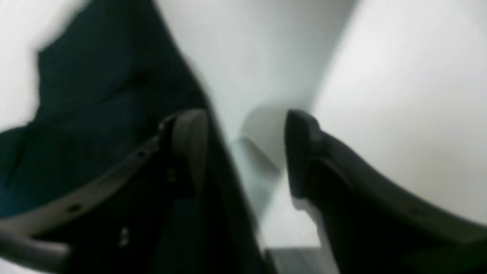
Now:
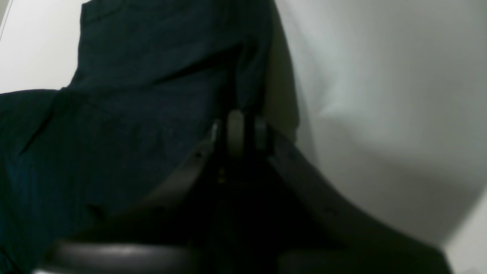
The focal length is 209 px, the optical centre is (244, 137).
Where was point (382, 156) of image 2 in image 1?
[258, 133]
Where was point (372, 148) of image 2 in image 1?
[252, 129]
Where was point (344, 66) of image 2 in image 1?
[229, 75]
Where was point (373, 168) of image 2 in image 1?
[254, 142]
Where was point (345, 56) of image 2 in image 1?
[228, 69]
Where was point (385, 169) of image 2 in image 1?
[261, 142]
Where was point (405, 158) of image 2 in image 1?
[270, 131]
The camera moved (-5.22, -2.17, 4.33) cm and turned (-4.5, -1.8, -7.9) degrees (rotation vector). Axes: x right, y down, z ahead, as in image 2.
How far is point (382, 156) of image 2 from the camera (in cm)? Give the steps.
Match in image 1: (258, 133)
Lens distortion: small
Without the rotation = (258, 133) rotated by (4.5, 1.8, 7.9) degrees = (266, 119)
Parallax in x = 266 - 382 = -116 px
Pixels from centre = 266 - 244 = 22 px
Depth = (focal length · move right - pixels from centre · move ahead) / parallax = (209 · (-5.22) - 22 · 4.33) / (-116) = (-1090.98 - 95.26) / (-116) = -1186.24 / (-116) = 10.2 cm
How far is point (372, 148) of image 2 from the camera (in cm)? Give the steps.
Match in image 1: (252, 129)
Lens distortion: small
Without the rotation = (252, 129) rotated by (4.5, 1.8, 7.9) degrees = (261, 114)
Parallax in x = 261 - 372 = -111 px
Pixels from centre = 261 - 244 = 17 px
Depth = (focal length · move right - pixels from centre · move ahead) / parallax = (209 · (-5.22) - 17 · 4.33) / (-111) = (-1090.98 - 73.61) / (-111) = -1164.59 / (-111) = 10.5 cm
